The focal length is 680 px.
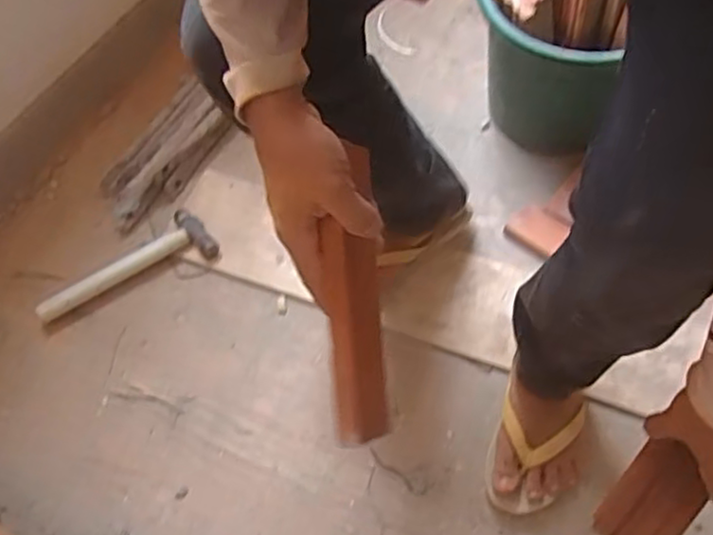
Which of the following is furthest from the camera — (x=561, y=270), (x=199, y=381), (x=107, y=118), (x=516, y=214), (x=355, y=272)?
(x=107, y=118)

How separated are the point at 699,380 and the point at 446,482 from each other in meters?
0.354

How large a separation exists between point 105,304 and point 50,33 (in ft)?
1.329

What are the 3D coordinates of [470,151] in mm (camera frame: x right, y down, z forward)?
(180, -180, 1097)

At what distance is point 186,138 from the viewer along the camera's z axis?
1.052 m

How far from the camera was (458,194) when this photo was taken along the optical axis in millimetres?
929

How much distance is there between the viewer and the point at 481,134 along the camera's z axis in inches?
43.37

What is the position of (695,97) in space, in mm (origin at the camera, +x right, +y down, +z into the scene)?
(208, -103, 429)

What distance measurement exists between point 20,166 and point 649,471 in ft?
3.161

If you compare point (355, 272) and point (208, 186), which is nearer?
point (355, 272)

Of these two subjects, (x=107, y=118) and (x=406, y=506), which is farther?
(x=107, y=118)

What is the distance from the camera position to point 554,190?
3.270ft

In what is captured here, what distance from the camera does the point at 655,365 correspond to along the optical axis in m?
0.863

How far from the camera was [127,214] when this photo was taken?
39.23 inches

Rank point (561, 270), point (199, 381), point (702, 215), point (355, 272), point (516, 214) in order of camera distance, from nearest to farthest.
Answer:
point (702, 215) < point (355, 272) < point (561, 270) < point (199, 381) < point (516, 214)

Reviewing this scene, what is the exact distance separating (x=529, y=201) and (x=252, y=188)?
1.350 feet

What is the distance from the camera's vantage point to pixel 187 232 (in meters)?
0.981

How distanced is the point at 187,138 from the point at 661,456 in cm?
78.8

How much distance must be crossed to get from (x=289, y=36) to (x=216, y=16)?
50 millimetres

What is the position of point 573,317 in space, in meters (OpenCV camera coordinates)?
(0.184, 0.044, 0.572)

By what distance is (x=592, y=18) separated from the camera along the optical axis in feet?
3.167

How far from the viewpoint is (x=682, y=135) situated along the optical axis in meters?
0.433

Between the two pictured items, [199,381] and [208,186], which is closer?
[199,381]
